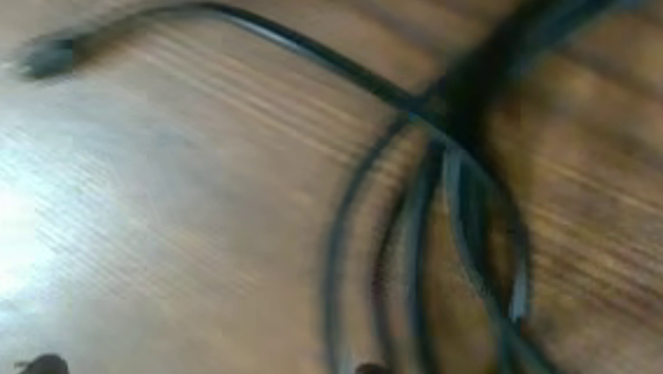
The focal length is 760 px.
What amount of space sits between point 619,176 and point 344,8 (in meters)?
0.061

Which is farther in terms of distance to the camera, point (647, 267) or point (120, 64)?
point (120, 64)

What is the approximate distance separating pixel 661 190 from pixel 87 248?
13.0 cm

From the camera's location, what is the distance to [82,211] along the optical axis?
190 mm

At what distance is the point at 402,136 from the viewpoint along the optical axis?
0.156m

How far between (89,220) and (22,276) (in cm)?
3.0

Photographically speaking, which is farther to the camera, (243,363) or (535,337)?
(243,363)

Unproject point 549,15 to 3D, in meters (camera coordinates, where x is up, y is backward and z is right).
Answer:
(0.031, -0.143, 0.039)

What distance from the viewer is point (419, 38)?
15.2 centimetres

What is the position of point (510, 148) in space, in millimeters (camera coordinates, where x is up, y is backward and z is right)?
(8, -148, 33)

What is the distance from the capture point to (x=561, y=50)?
14.3 centimetres

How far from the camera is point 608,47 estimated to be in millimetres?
140

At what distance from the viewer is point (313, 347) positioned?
0.556 ft

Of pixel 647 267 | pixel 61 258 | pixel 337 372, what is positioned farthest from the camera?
pixel 61 258

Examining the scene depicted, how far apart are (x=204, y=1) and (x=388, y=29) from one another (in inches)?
1.73

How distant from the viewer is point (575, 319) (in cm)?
14.9

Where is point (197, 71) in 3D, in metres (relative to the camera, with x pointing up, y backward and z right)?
(0.027, -0.172, -0.031)

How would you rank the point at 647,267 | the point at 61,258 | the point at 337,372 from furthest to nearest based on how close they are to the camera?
the point at 61,258 → the point at 337,372 → the point at 647,267

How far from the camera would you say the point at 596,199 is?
0.473 feet

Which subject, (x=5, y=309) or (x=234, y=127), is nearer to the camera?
(x=234, y=127)

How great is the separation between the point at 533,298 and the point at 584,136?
3.2 centimetres

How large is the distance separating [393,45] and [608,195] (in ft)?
0.157

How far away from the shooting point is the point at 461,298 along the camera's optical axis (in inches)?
6.15
